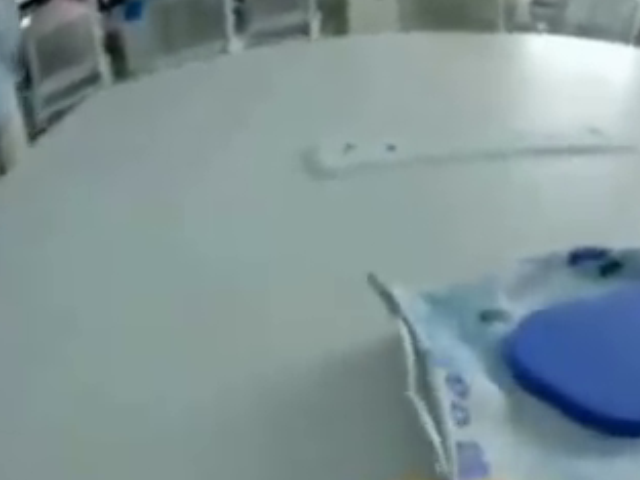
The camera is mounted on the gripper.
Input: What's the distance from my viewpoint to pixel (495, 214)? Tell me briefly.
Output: 0.246 m, roughly.
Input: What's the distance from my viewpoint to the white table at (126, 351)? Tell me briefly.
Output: 0.201 m, roughly.
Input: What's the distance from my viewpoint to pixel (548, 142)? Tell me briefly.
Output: 0.326 m, roughly.
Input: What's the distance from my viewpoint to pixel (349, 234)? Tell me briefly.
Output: 0.247 m, roughly.
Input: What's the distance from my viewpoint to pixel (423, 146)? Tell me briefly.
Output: 0.331 m, roughly.
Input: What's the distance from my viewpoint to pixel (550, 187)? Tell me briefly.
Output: 0.265 m, roughly.
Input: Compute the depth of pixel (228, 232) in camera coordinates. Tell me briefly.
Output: Roughly 0.268 m.
